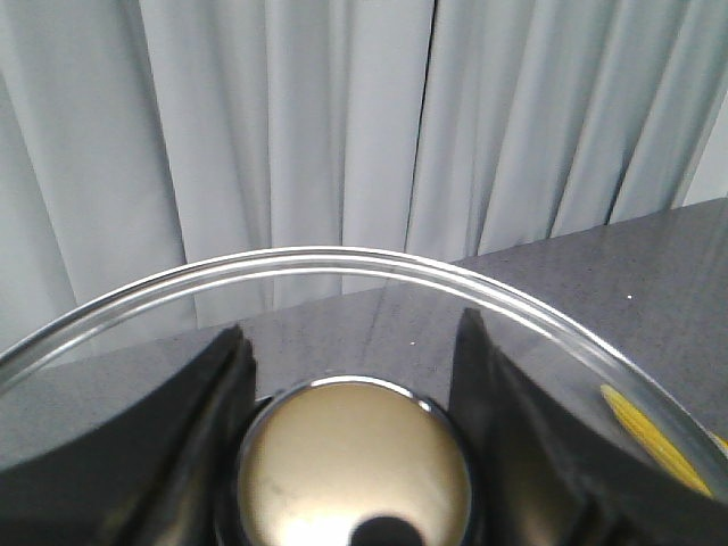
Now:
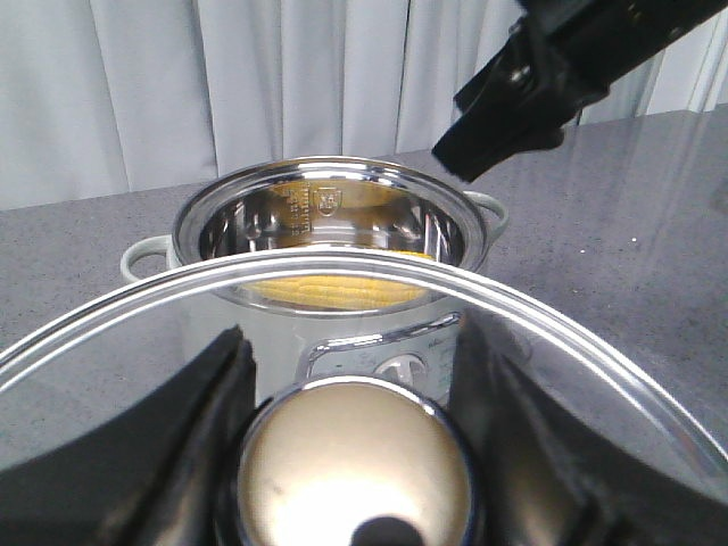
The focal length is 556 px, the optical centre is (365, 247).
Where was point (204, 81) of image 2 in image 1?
[179, 222]
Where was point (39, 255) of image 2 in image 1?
out of view
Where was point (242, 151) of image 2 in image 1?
[226, 289]
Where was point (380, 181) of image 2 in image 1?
hidden
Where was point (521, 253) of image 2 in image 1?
hidden
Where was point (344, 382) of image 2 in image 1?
moved
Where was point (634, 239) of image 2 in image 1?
hidden
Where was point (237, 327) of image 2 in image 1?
moved
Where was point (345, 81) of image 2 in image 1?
[346, 203]
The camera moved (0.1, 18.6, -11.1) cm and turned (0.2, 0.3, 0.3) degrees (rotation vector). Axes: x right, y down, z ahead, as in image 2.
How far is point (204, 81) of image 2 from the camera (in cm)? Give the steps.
In image 1: (179, 222)
Lens distortion: small
With the camera's turn undone = (179, 222) rotated by (-0.2, -0.3, -0.3) degrees = (176, 225)
Shift in y = 225 - 81 = 144 px
Pixels from centre = 225 - 247 = -22 px
Depth = (focal length * move down - pixels from centre * move ahead) / shift = (556 * 18.6 - (-22) * (-11.1)) / 144 = (10341.6 - 244.2) / 144 = 10097.4 / 144 = 70.1 cm
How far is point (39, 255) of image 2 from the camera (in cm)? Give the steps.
In image 1: out of view, so can't triangulate
Depth ≈ 60.9 cm
